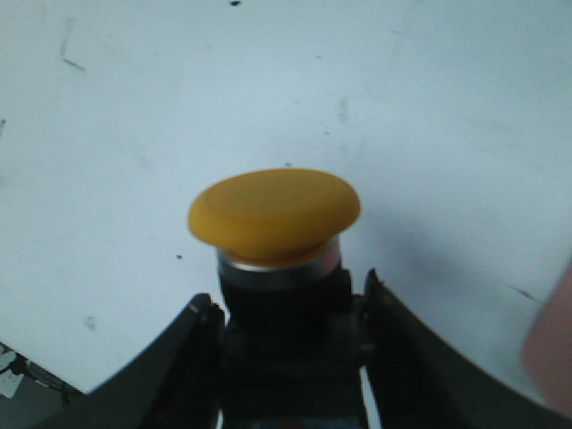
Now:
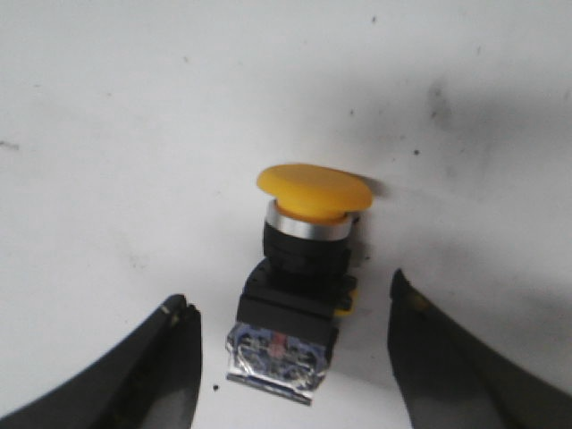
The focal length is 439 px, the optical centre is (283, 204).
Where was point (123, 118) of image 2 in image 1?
[161, 70]
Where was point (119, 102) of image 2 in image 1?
[161, 59]
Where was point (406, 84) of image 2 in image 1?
[330, 94]
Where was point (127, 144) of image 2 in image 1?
[158, 86]
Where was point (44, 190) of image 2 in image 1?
[93, 102]
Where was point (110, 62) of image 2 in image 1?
[162, 34]
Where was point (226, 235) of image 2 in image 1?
[206, 157]
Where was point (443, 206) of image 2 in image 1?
[335, 167]
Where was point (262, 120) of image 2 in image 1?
[246, 93]
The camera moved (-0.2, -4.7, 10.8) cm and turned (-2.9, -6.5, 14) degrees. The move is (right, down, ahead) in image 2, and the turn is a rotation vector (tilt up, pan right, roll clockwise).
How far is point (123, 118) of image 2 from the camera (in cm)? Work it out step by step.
In image 1: (161, 70)
Lens distortion: small
Corrected for the turn = (161, 70) rotated by (2.9, 6.5, -14) degrees = (181, 77)
Shift in x = 181 - 123 = 58 px
Pixels from centre = 181 - 283 = -102 px
Depth = (focal length * move right - pixels from centre * move ahead) / shift = (439 * (-0.2) - (-102) * 10.8) / 58 = (-87.8 - (-1101.6)) / 58 = 1013.8 / 58 = 17.5 cm
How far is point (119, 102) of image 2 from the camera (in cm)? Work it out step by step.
In image 1: (161, 59)
Lens distortion: small
Corrected for the turn = (161, 59) rotated by (2.9, 6.5, -14) degrees = (178, 66)
Shift in x = 178 - 119 = 59 px
Pixels from centre = 178 - 283 = -105 px
Depth = (focal length * move right - pixels from centre * move ahead) / shift = (439 * (-0.2) - (-105) * 10.8) / 59 = (-87.8 - (-1134)) / 59 = 1046.2 / 59 = 17.7 cm
